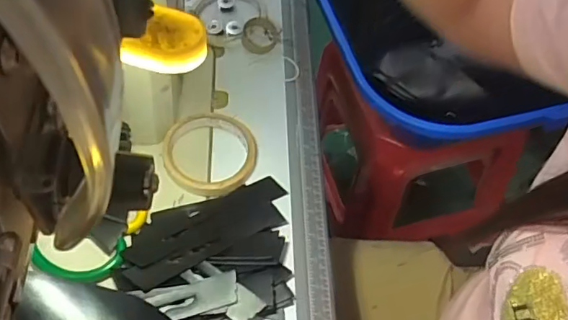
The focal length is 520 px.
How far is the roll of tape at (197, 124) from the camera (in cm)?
52.2
